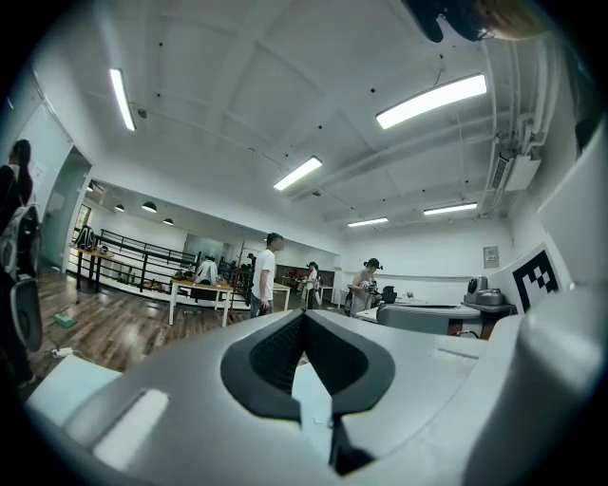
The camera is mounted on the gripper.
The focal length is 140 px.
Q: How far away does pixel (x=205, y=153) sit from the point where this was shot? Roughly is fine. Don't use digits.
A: Two hundred seventy-nine centimetres.
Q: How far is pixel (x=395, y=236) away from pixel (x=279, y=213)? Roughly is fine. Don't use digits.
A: Three hundred ninety-two centimetres.
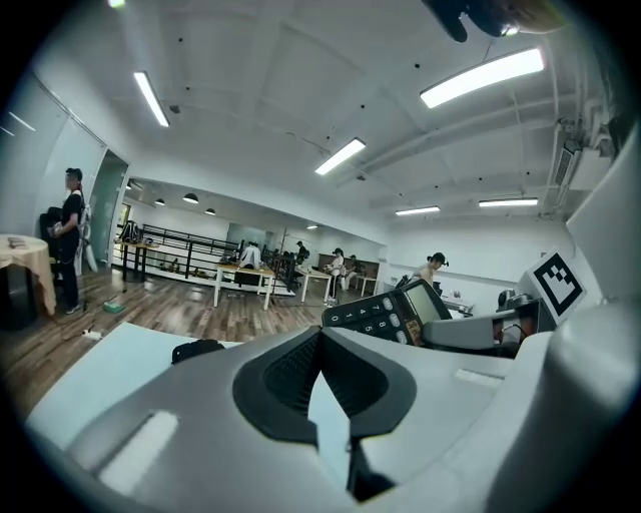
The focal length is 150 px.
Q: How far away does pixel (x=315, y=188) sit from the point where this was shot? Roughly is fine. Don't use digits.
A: Four hundred centimetres.
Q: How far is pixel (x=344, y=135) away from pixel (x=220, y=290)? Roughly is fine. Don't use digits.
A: Four hundred eleven centimetres.
